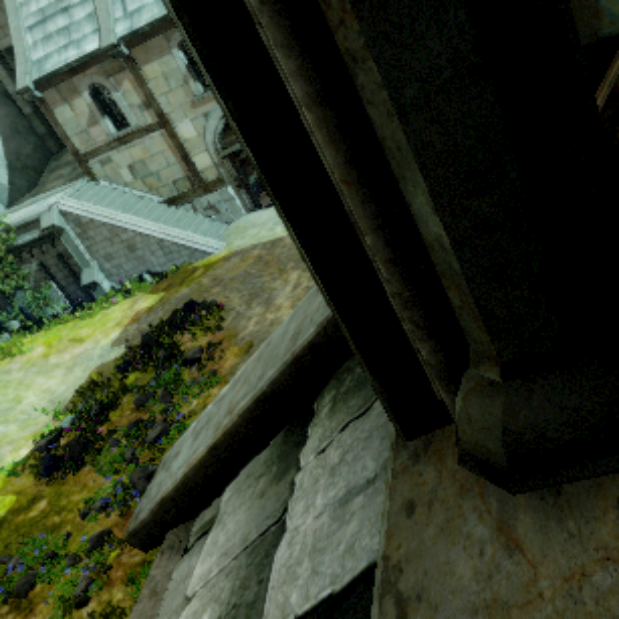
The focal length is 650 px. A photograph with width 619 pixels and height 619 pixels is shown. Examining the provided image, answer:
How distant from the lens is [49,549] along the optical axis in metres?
13.0

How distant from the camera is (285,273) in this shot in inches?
757

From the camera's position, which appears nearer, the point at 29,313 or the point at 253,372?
the point at 253,372

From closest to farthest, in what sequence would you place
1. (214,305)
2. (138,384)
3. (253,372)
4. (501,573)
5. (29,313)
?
(501,573), (253,372), (138,384), (214,305), (29,313)

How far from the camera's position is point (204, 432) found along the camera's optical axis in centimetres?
326

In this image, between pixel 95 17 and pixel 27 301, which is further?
pixel 27 301

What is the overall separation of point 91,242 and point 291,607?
79.5 feet

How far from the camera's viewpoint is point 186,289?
2201cm

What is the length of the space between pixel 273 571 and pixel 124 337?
19.6 m

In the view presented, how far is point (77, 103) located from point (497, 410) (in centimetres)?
2608

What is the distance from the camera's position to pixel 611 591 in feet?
3.39

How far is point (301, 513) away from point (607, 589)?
122 cm

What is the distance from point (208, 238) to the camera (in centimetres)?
2411

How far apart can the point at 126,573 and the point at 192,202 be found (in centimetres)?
1665

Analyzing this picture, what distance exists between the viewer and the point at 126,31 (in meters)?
22.4

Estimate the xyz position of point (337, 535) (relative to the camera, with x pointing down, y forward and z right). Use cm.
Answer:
(62, 181, 9)

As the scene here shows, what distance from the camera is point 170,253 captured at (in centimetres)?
2410

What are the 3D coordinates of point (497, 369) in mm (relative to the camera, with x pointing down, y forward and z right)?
(114, 1212, 364)

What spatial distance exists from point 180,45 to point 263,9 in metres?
23.7

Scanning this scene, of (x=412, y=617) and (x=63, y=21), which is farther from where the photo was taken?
(x=63, y=21)

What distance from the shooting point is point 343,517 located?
1845mm

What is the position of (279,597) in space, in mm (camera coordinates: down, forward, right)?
(814, 1890, -74)

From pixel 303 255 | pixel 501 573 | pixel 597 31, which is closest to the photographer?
pixel 597 31
